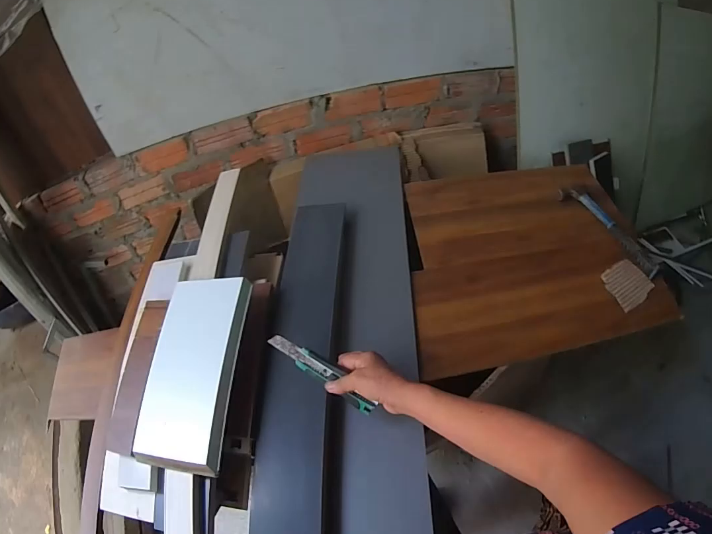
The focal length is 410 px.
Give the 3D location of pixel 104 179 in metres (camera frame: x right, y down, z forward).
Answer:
(-0.776, -0.264, 1.051)

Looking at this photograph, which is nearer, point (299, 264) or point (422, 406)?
point (422, 406)

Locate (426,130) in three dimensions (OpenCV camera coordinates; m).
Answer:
(0.202, -0.409, 1.155)

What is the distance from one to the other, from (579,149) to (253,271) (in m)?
1.011

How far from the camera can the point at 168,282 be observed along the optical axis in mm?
682

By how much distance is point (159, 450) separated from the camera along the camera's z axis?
471 millimetres

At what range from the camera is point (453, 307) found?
26.31 inches

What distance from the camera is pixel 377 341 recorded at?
63.7 centimetres

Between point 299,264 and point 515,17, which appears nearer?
point 299,264

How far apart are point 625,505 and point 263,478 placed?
1.465 ft

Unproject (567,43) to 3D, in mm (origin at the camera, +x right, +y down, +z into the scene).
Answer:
(565, -634, 898)

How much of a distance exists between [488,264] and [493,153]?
72.8 centimetres

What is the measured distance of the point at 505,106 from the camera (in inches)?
46.97

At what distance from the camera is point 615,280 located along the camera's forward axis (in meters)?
0.637

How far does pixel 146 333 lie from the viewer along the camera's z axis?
0.599 m

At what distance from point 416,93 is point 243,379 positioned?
920 millimetres

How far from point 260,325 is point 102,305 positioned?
1.038 m

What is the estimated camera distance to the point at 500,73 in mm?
1121

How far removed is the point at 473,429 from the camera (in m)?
0.397

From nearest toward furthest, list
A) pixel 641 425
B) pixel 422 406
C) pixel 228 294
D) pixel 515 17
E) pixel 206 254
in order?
1. pixel 422 406
2. pixel 228 294
3. pixel 206 254
4. pixel 515 17
5. pixel 641 425

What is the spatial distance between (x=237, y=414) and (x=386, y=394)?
0.229 m

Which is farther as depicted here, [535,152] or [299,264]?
[535,152]

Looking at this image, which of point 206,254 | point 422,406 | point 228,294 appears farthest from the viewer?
point 206,254
